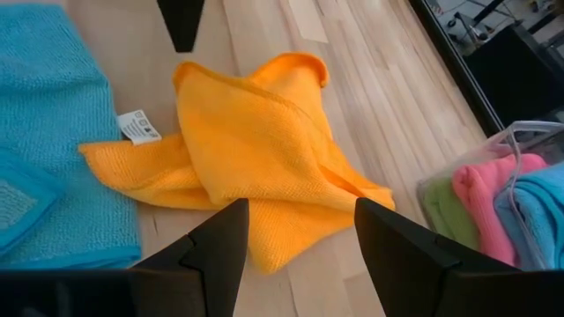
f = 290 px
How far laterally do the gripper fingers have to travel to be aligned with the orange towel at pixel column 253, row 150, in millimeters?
My estimate is 28 mm to the left.
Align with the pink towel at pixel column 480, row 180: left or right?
Right!
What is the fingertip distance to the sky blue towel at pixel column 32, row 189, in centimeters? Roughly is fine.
About 15 cm.
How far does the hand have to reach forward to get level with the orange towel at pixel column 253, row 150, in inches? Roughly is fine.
The orange towel at pixel column 253, row 150: 3 in.
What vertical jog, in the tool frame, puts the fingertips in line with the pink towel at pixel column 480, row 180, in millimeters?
Shift 53 mm down.
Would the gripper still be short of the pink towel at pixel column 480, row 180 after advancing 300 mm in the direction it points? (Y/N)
N
